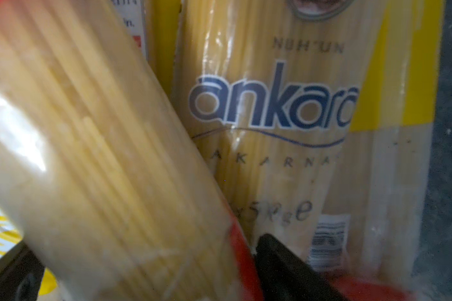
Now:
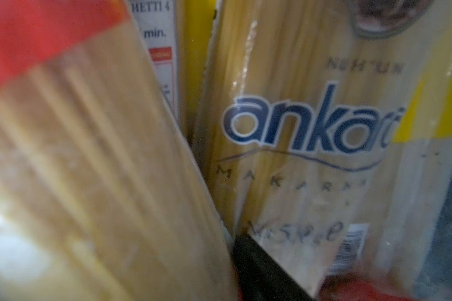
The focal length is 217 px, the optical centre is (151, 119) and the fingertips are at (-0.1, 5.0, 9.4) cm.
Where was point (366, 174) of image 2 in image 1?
[328, 152]
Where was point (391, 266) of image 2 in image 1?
[380, 263]
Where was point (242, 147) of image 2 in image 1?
[207, 125]
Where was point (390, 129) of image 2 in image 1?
[344, 107]
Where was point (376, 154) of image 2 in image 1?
[333, 131]
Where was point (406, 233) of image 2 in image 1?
[390, 226]
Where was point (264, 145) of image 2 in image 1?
[227, 124]
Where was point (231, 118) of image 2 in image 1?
[195, 98]
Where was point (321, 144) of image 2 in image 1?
[278, 120]
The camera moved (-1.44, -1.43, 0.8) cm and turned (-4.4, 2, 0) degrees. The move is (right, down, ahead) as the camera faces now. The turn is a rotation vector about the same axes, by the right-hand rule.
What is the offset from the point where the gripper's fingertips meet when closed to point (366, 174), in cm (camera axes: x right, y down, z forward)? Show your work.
Match in image 1: (328, 152)
Lens distortion: small
Corrected for the turn = (328, 152) rotated by (4.4, -2, 0) degrees = (314, 134)
Parallax in x = 314 - 366 = -52 px
Pixels from centre = 314 - 151 = 163 px
Depth = (focal length · move right - pixels from centre · move ahead) / parallax = (217 · (-1.44) - 163 · 0.8) / (-52) = (-312.48 - 130.4) / (-52) = -442.88 / (-52) = 8.5 cm
Right of the camera = (x - centre x) · depth / focal length = (366 - 151) · 8.5 / 217 = 8.4 cm
Down from the camera = (y - centre y) · depth / focal length = (174 - 119) · 8.5 / 217 = 2.2 cm
Offset = (right, down, depth) - fingertips = (8.4, 2.2, 8.5) - (-0.1, 5.0, 9.4) = (8.5, -2.8, -0.9) cm
Between the fingers? no
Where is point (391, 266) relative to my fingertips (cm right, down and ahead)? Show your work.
Match in image 1: (380, 263)
Lens distortion: small
Corrected for the turn = (380, 263) rotated by (4.4, -2, 0) degrees = (355, 236)
Parallax in x = 355 - 391 = -36 px
Pixels from centre = 355 - 151 = 204 px
Depth = (focal length · move right - pixels from centre · move ahead) / parallax = (217 · (-1.44) - 204 · 0.8) / (-36) = (-312.48 - 163.2) / (-36) = -475.68 / (-36) = 13.2 cm
Right of the camera ≈ 14.7 cm
Down from the camera ≈ 8.4 cm
Offset = (right, down, depth) - fingertips = (14.7, 8.4, 13.2) - (-0.1, 5.0, 9.4) = (14.8, 3.4, 3.8) cm
Between the fingers? no
